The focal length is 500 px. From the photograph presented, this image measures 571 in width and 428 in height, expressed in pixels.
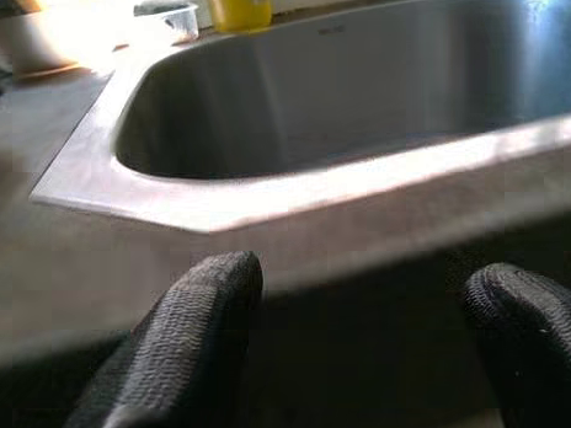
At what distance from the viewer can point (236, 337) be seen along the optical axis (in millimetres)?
83

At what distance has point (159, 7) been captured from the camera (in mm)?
589

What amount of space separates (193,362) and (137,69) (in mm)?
438

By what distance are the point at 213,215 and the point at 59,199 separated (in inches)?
3.08

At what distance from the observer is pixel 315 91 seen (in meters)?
0.599

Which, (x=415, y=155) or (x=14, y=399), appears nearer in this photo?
(x=14, y=399)

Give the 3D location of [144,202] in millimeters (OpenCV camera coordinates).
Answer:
(-51, -4, 190)

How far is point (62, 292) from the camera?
14.5cm

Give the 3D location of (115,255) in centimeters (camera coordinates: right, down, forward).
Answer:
(-5.2, 1.3, 15.8)

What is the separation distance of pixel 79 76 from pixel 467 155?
0.410 meters

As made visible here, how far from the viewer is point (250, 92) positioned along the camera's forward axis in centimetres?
57.2

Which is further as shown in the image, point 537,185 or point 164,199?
point 164,199

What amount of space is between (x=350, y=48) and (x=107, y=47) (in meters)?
0.263

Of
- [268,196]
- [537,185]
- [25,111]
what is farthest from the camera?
[25,111]

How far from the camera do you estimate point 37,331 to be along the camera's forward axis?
0.131 m

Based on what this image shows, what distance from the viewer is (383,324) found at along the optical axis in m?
0.132

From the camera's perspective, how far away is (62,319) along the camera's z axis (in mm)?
134

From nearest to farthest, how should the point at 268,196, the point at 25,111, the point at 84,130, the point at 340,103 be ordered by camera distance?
the point at 268,196, the point at 84,130, the point at 25,111, the point at 340,103

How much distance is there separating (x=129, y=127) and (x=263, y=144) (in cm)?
28.8

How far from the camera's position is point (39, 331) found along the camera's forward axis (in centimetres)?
13.1

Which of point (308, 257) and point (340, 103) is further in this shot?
point (340, 103)

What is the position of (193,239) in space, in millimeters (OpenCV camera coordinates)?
(-28, 8, 157)

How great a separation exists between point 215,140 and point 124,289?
414 mm
